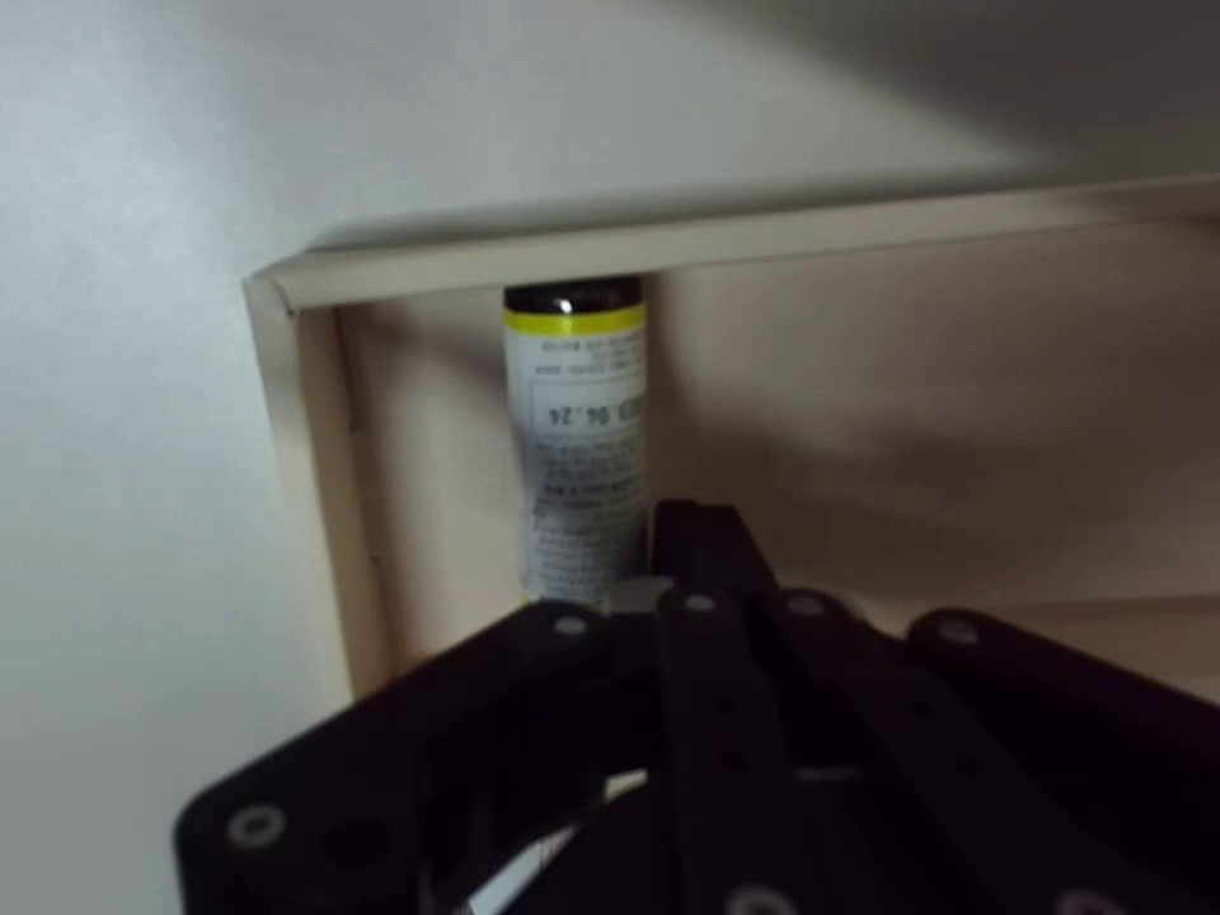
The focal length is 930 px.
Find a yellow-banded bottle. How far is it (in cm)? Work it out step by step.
Location: (583, 432)
Endpoints: (514, 442), (644, 442)
Size in the image = 644 − 514 = 130 px
True size ≈ 2.2 cm
Depth = focal length × true size / size in the image = 930 × 2.2 / 130 = 15.7 cm
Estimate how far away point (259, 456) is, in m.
0.184
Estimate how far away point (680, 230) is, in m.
0.153
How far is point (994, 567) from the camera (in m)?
0.189
